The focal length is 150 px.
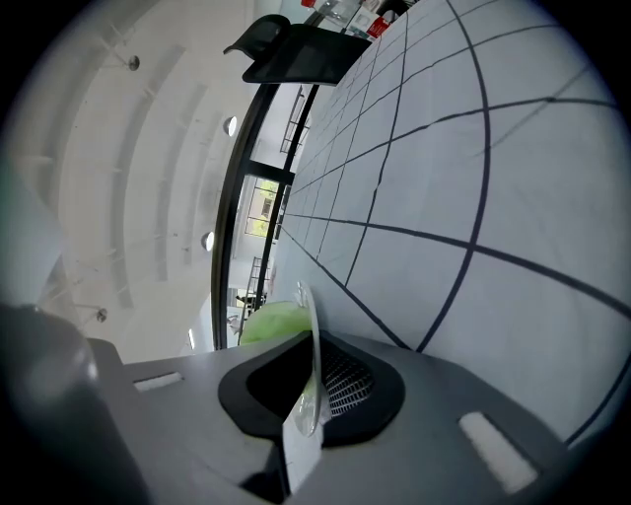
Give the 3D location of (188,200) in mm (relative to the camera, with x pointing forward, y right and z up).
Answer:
(3449, -3756, 1596)

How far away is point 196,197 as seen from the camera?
3.74 m

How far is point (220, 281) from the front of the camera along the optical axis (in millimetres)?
617

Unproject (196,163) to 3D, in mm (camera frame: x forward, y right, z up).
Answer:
(3143, -3391, 2594)

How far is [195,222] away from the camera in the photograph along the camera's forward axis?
160.71 inches

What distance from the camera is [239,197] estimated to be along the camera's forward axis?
56.3 cm

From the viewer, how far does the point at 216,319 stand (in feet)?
2.13

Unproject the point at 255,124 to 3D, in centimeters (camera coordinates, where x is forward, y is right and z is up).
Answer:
(48.4, -25.6, 54.8)

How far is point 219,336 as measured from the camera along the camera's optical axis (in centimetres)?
67.7

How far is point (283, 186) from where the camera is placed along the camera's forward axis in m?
0.61

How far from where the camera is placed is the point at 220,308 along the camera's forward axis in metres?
0.65

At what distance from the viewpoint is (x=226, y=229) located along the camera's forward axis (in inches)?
22.53
